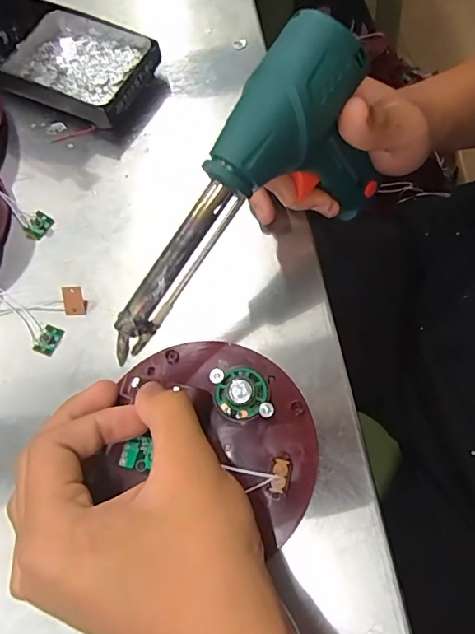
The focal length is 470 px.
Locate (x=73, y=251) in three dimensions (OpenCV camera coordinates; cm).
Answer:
(-10.5, -4.4, 31.5)

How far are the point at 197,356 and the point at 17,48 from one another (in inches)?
10.90

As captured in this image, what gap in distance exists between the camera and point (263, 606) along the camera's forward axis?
17.7 cm

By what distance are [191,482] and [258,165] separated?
0.14 m

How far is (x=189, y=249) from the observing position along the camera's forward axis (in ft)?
0.72

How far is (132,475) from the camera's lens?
0.24 meters

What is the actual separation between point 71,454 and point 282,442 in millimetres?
108

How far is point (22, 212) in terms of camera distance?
323mm

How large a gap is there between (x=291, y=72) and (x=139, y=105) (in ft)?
0.62

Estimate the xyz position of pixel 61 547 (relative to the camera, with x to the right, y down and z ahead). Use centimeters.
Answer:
(-6.2, 8.2, 17.6)

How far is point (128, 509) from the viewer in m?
0.19

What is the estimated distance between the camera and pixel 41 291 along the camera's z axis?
1.007 feet

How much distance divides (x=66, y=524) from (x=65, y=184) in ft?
0.77

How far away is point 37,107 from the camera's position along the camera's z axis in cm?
35.7

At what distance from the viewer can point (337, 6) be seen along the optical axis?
4.112 feet

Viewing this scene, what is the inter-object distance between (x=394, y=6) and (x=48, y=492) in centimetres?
113.3

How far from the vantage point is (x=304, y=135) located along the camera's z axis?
8.26 inches

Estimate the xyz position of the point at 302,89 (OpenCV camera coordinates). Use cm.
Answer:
(3.0, -10.0, 20.0)
